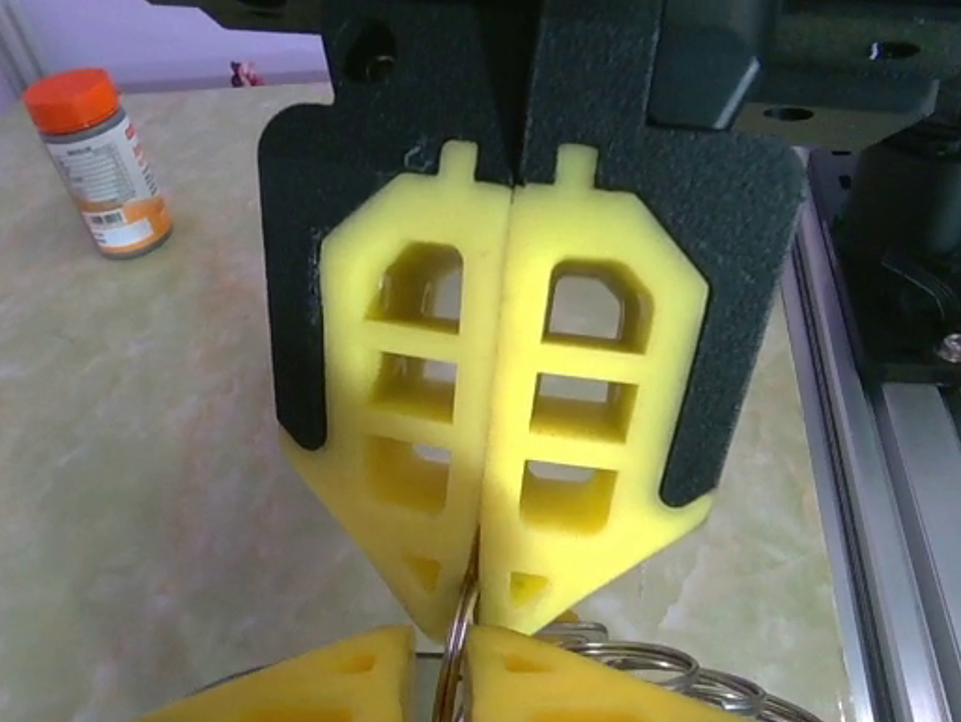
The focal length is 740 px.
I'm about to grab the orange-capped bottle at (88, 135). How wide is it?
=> Around 5.1 centimeters.
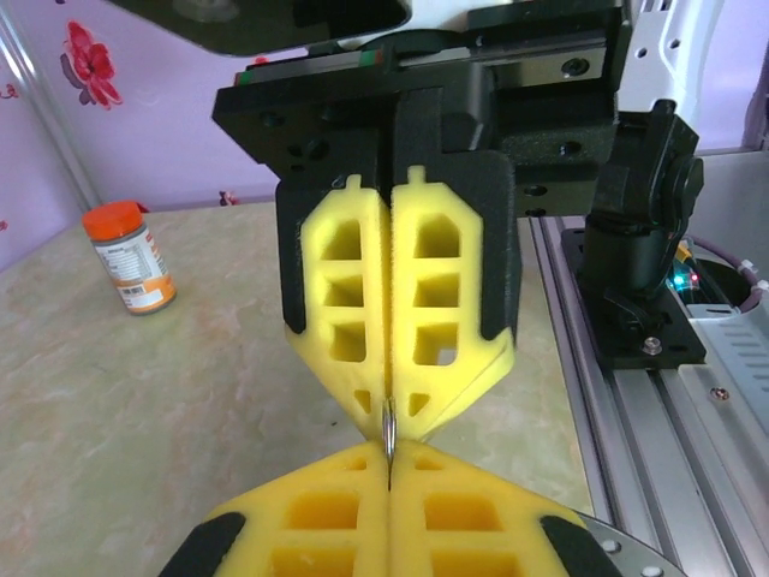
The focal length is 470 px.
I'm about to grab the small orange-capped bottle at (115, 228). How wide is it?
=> Around 5.2 centimeters.
